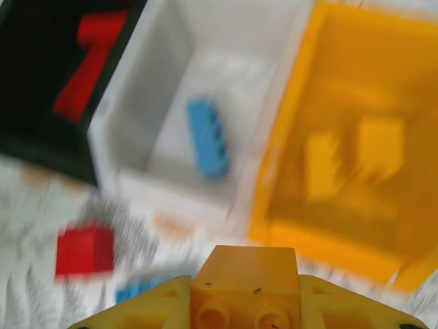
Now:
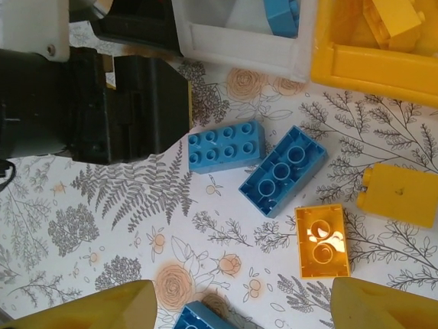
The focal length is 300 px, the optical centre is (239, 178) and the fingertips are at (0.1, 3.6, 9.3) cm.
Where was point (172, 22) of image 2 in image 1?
[89, 161]
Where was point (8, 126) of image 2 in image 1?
out of view
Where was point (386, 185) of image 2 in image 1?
out of view
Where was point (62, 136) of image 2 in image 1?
out of view
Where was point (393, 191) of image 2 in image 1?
out of view
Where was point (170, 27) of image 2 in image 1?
[85, 163]
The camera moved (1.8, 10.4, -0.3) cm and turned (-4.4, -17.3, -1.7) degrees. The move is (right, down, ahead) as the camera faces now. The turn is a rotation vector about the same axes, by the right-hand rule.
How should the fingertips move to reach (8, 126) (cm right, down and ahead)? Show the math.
In image 1: out of view, so can't triangulate
Depth by eye ≈ 13.6 cm
Right of the camera ≈ -10.7 cm
Down from the camera ≈ -2.4 cm
From the fingertips = (right, down, depth) − fingertips = (-10.7, -2.4, 13.6) − (0.1, 3.6, 9.3) = (-10.8, -6.0, 4.3) cm
Between the fingers? no
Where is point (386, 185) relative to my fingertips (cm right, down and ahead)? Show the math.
In image 1: out of view, so can't triangulate
Depth by eye ≈ 18.1 cm
Right of the camera = (x − centre x) × depth ÷ focal length = (386 − 239) × 18.1 ÷ 300 = 8.9 cm
Down from the camera = (y − centre y) × depth ÷ focal length = (185 − 178) × 18.1 ÷ 300 = 0.4 cm
From the fingertips = (right, down, depth) − fingertips = (8.9, 0.4, 18.1) − (0.1, 3.6, 9.3) = (8.8, -3.2, 8.8) cm
Between the fingers? no
